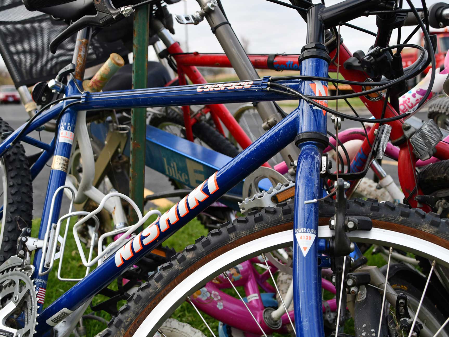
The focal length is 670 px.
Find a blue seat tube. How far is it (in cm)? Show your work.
Location: (53, 185)
Opposite edges: (38, 312), (72, 85)
Size in the image = √((72 − 38)² + (312 − 85)²) = 230 px
True size ≈ 45.6 cm
Depth = focal length × true size ÷ size in the image = 670 × 45.6 ÷ 230 = 132.8 cm
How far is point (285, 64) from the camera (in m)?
1.61
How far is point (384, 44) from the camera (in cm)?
120.5
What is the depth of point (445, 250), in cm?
98.9
